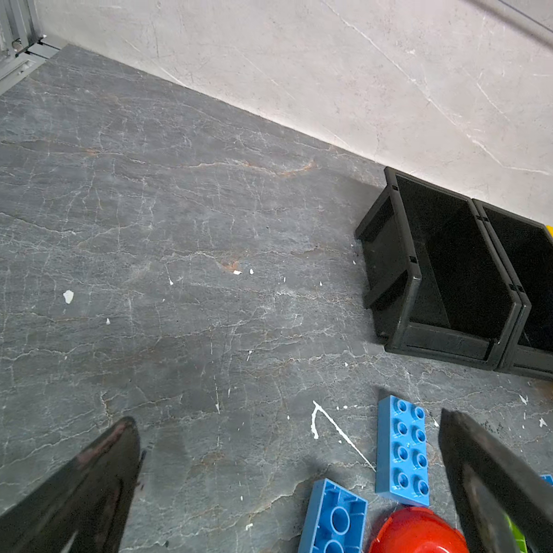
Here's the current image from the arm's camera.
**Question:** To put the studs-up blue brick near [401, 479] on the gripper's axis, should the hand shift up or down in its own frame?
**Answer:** down

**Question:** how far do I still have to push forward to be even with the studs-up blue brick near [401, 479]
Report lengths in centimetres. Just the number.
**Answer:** 7.2

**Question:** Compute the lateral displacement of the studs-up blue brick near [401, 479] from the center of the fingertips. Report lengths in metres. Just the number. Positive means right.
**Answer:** +0.079

